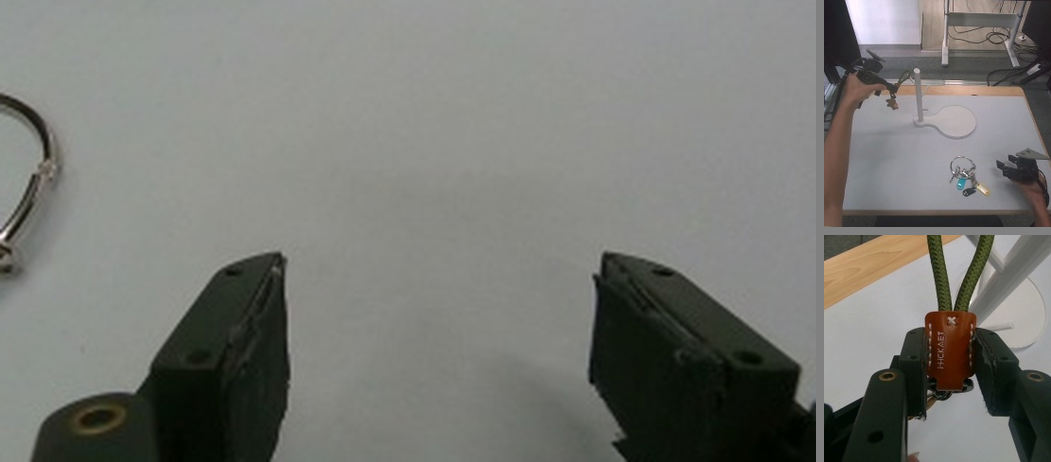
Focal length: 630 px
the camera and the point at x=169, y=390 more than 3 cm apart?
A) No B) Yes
B
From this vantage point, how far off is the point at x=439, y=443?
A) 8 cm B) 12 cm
B
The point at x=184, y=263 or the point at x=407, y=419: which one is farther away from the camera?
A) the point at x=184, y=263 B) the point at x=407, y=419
A
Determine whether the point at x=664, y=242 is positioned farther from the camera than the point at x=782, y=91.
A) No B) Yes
A
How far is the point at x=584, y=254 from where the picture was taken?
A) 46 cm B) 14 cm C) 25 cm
B
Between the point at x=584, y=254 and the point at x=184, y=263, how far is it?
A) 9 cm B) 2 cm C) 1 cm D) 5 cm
A
